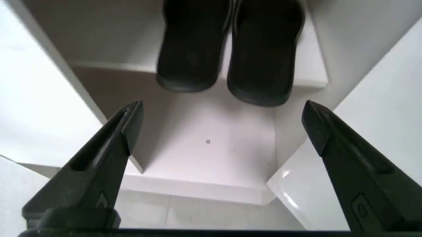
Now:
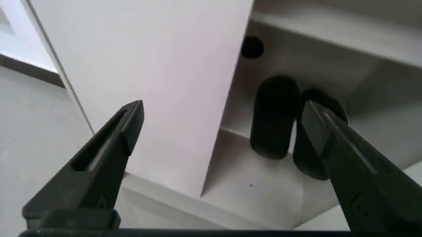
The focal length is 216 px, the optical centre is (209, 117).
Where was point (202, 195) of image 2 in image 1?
[144, 170]
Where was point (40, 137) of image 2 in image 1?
out of view
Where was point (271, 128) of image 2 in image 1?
[186, 45]
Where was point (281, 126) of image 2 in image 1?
[201, 39]
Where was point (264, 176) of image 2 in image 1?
[223, 127]
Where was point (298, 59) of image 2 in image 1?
out of view
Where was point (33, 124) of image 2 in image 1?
out of view
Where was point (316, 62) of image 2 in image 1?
out of view
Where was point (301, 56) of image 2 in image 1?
out of view
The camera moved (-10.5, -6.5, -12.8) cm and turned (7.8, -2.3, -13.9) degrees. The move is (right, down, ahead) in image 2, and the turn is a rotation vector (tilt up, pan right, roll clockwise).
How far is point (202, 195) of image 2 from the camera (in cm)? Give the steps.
Match in image 1: (144, 170)
Lens distortion: small
With the camera's turn undone = (144, 170) rotated by (-7.8, 2.3, 13.9) degrees = (136, 184)
Disparity in x = 136 − 202 = -66 px
Pixels from centre = 136 − 209 = -73 px
Depth = (focal length × move right − pixels from centre × move ahead) ÷ disparity = (216 × (-10.5) − (-73) × (-12.8)) ÷ (-66) = (-2268 − 934.4) ÷ (-66) = -3202.4 ÷ (-66) = 48.5 cm
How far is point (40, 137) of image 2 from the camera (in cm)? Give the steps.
Match in image 1: out of view, so can't triangulate
Depth by eye ≈ 69.8 cm
